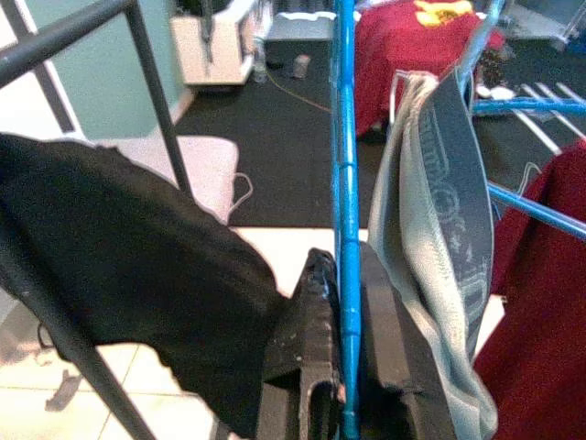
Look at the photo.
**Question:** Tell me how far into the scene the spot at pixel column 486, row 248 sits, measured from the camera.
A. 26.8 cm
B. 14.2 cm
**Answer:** B

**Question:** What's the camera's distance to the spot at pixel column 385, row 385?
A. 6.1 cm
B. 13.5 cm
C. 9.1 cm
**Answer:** A

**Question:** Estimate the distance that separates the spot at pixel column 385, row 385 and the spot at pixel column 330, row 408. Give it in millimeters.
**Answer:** 10 mm.

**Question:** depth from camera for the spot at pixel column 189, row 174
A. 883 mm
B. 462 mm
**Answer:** A

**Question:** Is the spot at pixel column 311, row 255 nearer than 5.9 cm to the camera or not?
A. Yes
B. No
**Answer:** B

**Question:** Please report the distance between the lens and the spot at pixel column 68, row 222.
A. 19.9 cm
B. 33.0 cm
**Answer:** A

